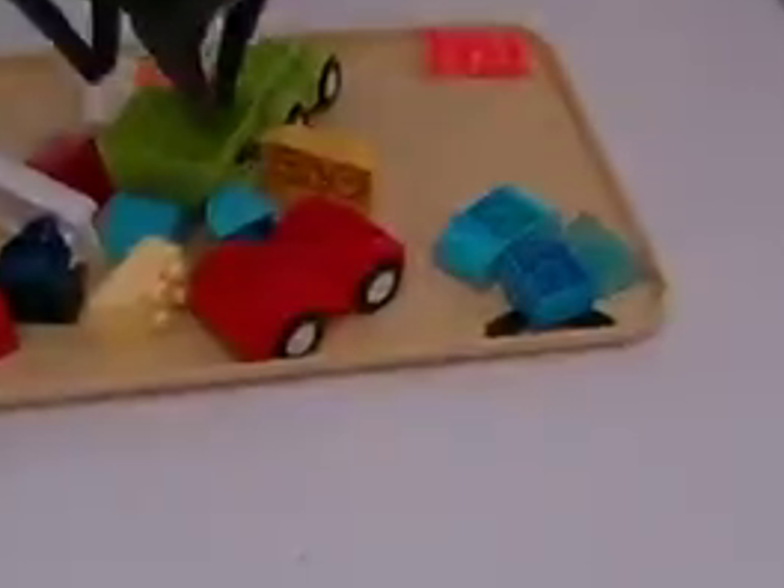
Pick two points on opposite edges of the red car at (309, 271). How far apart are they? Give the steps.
Actual span ≈ 9.1 cm
Edge pixels: (215, 331), (378, 227)
Apparent span = √((378 - 215)² + (331 - 227)²) = 193 px
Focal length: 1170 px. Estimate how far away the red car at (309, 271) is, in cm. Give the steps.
Depth = focal length × actual span / apparent span = 1170 × 9.1 / 193 = 55.2 cm
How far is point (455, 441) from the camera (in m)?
0.492
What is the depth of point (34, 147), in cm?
63.6
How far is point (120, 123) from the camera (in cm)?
58.2
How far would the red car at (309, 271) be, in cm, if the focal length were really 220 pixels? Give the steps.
Depth = focal length × actual span / apparent span = 220 × 9.1 / 193 = 10.4 cm
